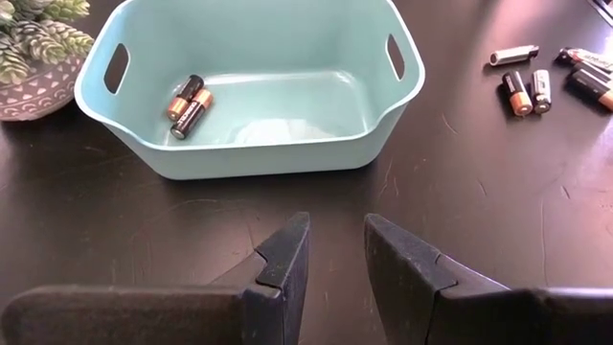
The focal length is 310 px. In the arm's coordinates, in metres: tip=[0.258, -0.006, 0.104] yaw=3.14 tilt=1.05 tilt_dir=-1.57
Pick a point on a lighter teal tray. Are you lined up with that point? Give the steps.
Lighter teal tray: pixel (290, 58)
Where the gripper would land if it went straight down: (329, 312)
Offset right in the picture ≈ -0.027 m
Offset up in the picture ≈ 0.205 m
Picture right, in the arm's axes = (cos(yaw), sin(yaw)) = (cos(3.14), sin(3.14)) = (-1.000, 0.002)
Picture up, in the arm's axes = (-sin(yaw), cos(yaw)) = (-0.002, -1.000)
Move = offset right × picture right + offset up × picture up = -0.027 × (-1.000, 0.002) + 0.205 × (-0.002, -1.000) = (0.027, -0.205) m
Target = tip + move = (0.258, -0.006) + (0.027, -0.205) = (0.285, -0.211) m
Distance to move = √(0.027² + (-0.205)²) = 0.207 m
Lined up (within 0.02 m)? 0.207 ≥ 0.02, so no
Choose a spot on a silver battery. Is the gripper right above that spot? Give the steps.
Silver battery: pixel (541, 85)
Where the gripper would land if it went straight down: (329, 312)
Offset right in the picture ≈ 0.203 m
Offset up in the picture ≈ 0.189 m
Picture right, in the arm's axes = (cos(yaw), sin(yaw)) = (cos(3.14), sin(3.14)) = (-1.000, 0.002)
Picture up, in the arm's axes = (-sin(yaw), cos(yaw)) = (-0.002, -1.000)
Move = offset right × picture right + offset up × picture up = 0.203 × (-1.000, 0.002) + 0.189 × (-0.002, -1.000) = (-0.203, -0.189) m
Target = tip + move = (0.258, -0.006) + (-0.203, -0.189) = (0.055, -0.195) m
Distance to move = √((-0.203)² + (-0.189)²) = 0.277 m
Lined up (within 0.02 m)? 0.277 ≥ 0.02, so no
